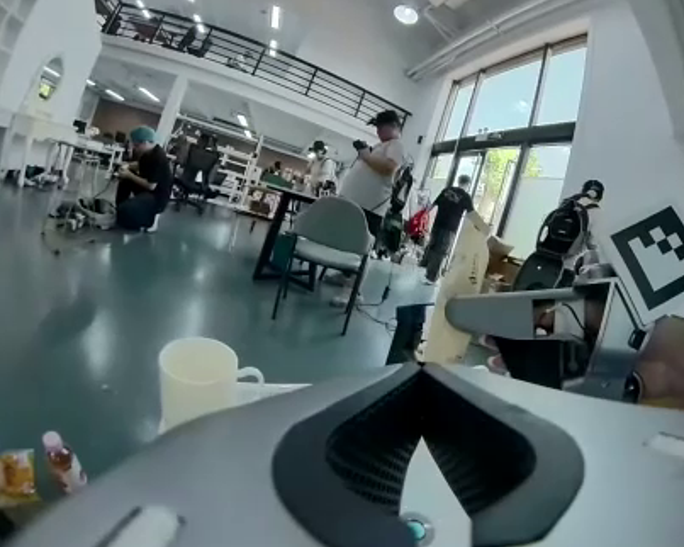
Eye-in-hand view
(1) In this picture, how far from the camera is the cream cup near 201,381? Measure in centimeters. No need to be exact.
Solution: Somewhere near 26 cm.
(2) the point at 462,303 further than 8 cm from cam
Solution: Yes.
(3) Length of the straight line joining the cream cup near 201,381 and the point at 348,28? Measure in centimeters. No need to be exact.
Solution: Around 739 cm.
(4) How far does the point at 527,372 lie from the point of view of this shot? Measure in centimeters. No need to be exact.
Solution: 15 cm from the camera.
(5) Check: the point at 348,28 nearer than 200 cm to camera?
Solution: No.
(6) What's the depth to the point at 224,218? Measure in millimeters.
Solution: Roughly 4281 mm from the viewpoint.
